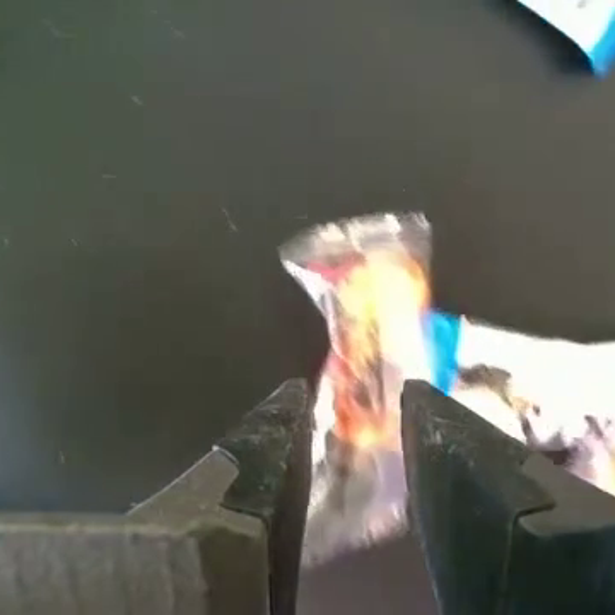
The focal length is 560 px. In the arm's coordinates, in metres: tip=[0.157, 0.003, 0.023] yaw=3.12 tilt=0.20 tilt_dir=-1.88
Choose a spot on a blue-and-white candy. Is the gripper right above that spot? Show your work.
Blue-and-white candy: at (597, 392)
Going straight down, the gripper lands at: (347, 374)
Error right in the image ≈ 0.064 m
Error up in the image ≈ -0.007 m
Image right, in the arm's axes = (cos(yaw), sin(yaw)) = (cos(3.12), sin(3.12)) = (-1.000, 0.022)
Image up, in the arm's axes = (-sin(yaw), cos(yaw)) = (-0.022, -1.000)
Move = error right * image right + error up * image up = 0.064 * (-1.000, 0.022) + (-0.007) * (-0.022, -1.000) = (-0.064, 0.008) m
Goal = tip + move = (0.157, 0.003) + (-0.064, 0.008) = (0.093, 0.011) m
Distance to move = sqrt((-0.064)^2 + 0.008^2) = 0.064 m
Lined up (within 0.02 m)? 0.064 >= 0.02, so no
